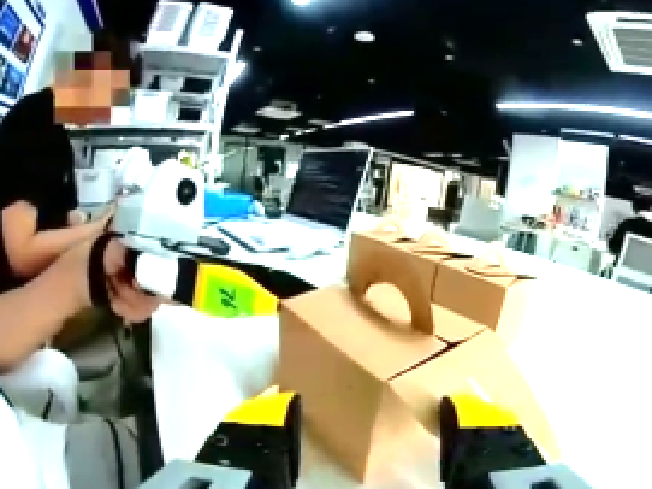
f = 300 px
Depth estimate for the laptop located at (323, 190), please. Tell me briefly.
Around 868 millimeters.
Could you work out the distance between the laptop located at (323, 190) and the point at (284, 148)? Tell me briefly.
Roughly 5191 millimeters.
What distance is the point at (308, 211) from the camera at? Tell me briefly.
Looks like 903 millimeters.
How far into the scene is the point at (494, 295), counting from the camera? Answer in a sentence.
Its depth is about 267 millimeters.
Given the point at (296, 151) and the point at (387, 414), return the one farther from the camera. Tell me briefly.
The point at (296, 151), I'd say.
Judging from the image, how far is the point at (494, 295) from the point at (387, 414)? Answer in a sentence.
I get 202 millimeters.
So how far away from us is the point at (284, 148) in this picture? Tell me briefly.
Estimated at 5695 millimeters.
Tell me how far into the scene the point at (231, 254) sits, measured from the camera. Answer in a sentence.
It's roughly 595 millimeters from the lens.
